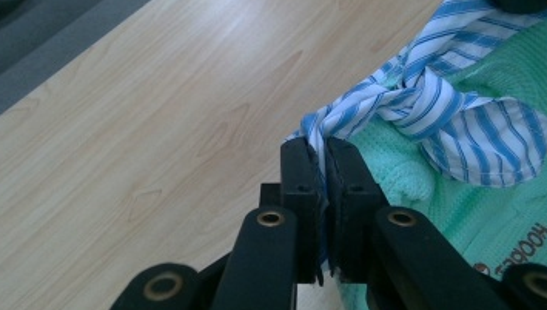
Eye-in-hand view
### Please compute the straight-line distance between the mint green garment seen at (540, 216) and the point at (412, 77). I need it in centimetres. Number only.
16.1

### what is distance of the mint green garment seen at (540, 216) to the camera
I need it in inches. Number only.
7.6

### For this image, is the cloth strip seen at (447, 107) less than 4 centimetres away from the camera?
nope

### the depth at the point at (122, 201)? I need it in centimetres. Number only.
25.5

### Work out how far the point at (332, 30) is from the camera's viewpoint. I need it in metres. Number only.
0.304

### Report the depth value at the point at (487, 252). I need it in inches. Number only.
7.4

